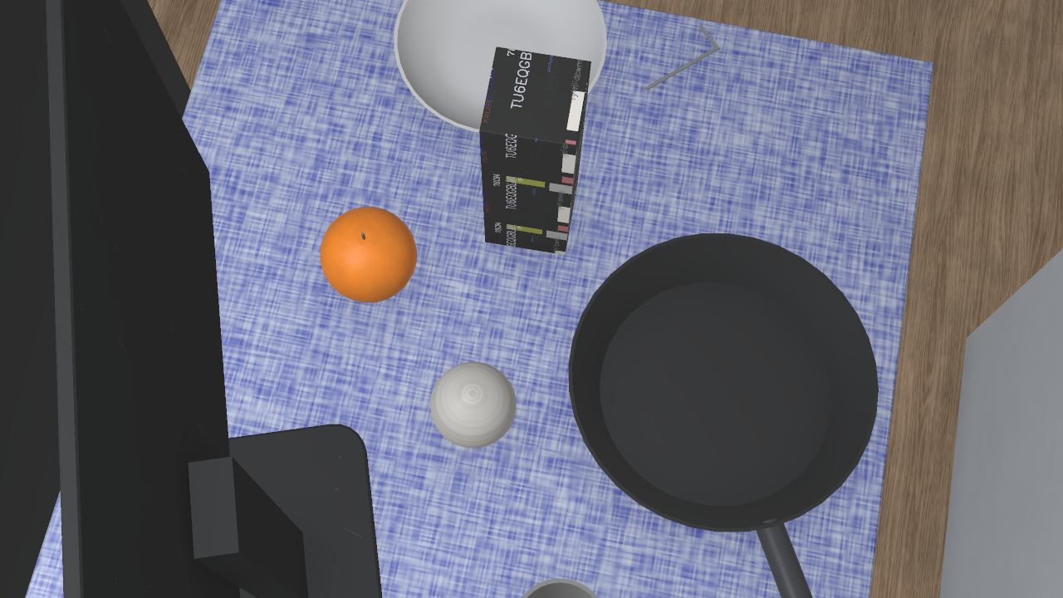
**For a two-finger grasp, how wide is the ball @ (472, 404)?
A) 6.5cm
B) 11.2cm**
A)

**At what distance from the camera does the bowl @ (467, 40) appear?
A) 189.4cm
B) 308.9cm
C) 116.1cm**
C)

